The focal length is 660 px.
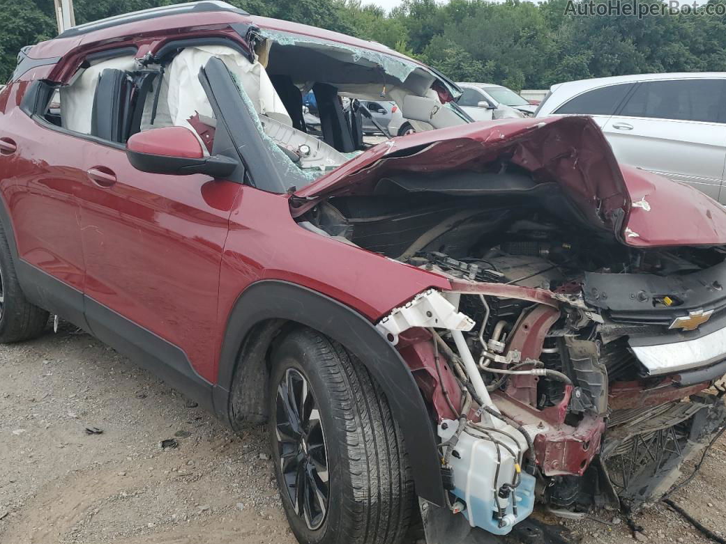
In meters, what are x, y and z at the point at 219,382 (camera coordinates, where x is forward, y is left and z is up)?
(2.47, 0.55, -0.42)

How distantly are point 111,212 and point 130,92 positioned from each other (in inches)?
23.0

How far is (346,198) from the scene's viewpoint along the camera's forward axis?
7.71 feet

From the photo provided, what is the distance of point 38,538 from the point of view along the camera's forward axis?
2369mm

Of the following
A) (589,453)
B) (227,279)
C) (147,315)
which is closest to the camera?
(589,453)

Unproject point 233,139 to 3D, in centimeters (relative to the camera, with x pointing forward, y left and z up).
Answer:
(246, 48, 50)

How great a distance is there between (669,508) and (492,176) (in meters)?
1.48

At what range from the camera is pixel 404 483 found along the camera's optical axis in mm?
2008

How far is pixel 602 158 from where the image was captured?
2.21m

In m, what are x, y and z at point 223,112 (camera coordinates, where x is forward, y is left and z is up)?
(2.50, 0.53, 0.61)

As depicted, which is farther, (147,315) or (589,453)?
(147,315)

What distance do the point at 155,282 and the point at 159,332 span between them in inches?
8.6

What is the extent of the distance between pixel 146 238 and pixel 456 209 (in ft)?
4.14

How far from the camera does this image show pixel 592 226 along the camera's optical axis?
250cm

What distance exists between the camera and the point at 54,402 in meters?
3.41

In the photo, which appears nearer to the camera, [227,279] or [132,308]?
[227,279]

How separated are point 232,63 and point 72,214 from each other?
1.13 m

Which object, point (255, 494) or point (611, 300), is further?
point (255, 494)

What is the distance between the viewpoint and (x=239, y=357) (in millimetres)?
2405

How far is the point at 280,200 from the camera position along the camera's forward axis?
2262 mm

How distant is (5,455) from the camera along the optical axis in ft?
9.56

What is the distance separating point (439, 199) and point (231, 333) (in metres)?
0.96

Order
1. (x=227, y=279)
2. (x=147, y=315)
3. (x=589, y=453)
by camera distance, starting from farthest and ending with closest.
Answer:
(x=147, y=315), (x=227, y=279), (x=589, y=453)
